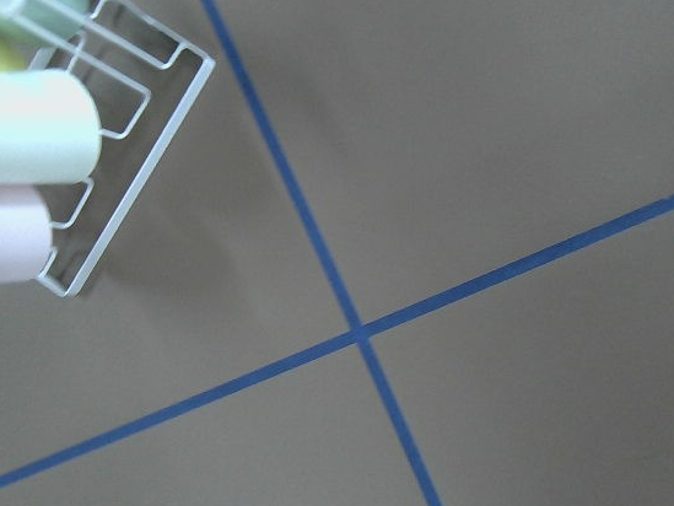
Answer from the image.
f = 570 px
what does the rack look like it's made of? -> It looks like white-coated metal wire.
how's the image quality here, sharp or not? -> It's a bit soft and grainy, with dim lighting overall.
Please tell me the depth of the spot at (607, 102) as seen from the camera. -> About 395 mm.
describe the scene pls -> A plain grey-brown surface has two blue lines crossing on it. In the upper left, a white wire rack holds rounded pale items, one whitish-mint and one pale pink, with some green and yellow partly visible at the corner. The rest of the surface is empty.
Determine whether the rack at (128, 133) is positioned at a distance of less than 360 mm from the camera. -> Nope.
